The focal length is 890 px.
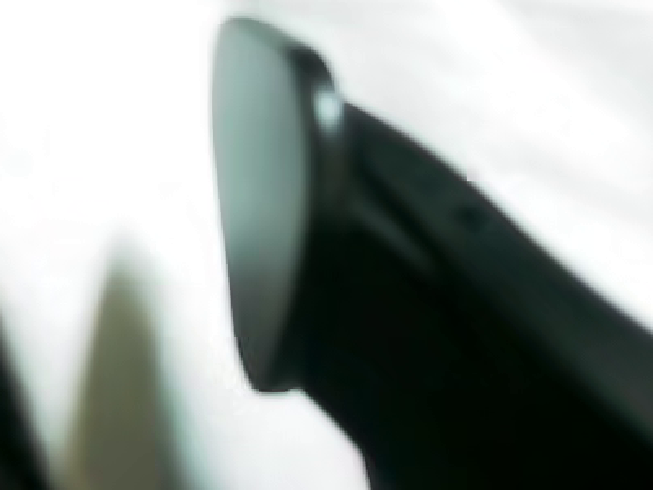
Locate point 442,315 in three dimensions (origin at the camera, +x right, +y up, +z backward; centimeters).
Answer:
(0.8, -0.5, -7.9)

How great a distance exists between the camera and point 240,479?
0.17m

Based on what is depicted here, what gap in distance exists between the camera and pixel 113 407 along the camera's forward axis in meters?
0.17

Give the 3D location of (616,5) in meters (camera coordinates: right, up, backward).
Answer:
(0.053, 0.046, -0.189)

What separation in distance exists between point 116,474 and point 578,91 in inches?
4.41

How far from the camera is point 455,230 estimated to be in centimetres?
8.1

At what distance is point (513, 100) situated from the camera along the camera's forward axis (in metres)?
0.19

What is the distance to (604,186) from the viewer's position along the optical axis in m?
0.18

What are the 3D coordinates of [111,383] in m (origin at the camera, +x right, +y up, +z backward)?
(-0.041, -0.027, -0.171)

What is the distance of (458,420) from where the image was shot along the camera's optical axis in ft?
0.26

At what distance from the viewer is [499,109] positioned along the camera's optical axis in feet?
0.61

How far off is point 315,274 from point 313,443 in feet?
0.29

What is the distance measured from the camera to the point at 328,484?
0.560ft

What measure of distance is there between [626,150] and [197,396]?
3.53 inches

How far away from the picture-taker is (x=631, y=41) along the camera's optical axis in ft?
0.61
